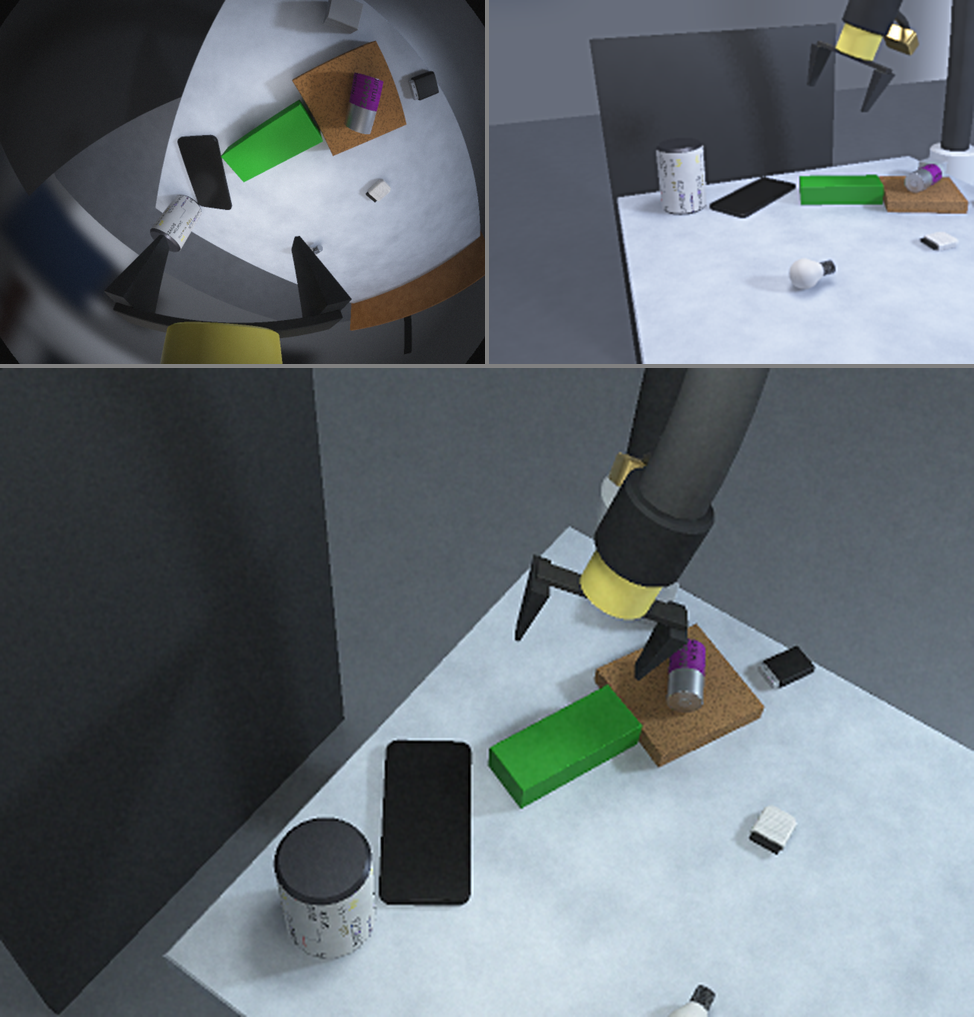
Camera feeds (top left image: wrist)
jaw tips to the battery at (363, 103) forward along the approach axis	6.4 centimeters
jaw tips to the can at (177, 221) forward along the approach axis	16.4 centimeters
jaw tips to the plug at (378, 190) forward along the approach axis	10.2 centimeters
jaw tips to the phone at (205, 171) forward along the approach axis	19.3 centimeters
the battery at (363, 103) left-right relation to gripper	right
